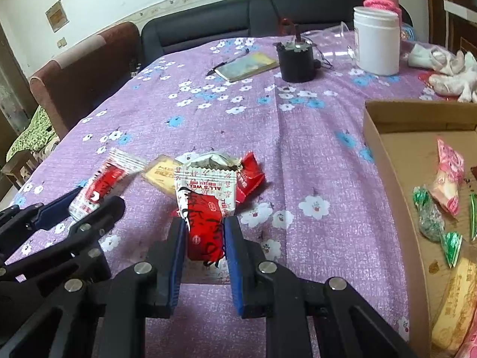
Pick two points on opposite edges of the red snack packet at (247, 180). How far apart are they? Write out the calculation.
Real span ≈ 2.2 cm
Edges: (237, 171), (256, 188)
Span in pixels = √((256 - 237)² + (188 - 171)²) = 25 px
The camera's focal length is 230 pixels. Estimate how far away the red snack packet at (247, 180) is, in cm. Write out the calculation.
Depth = focal length · real span / span in pixels = 230 · 2.2 / 25 = 20.2 cm
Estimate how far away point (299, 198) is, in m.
0.18
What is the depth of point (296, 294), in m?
0.06
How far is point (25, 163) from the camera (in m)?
1.50
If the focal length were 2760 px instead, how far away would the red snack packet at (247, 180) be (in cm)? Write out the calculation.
Depth = focal length · real span / span in pixels = 2760 · 2.2 / 25 = 242.9 cm
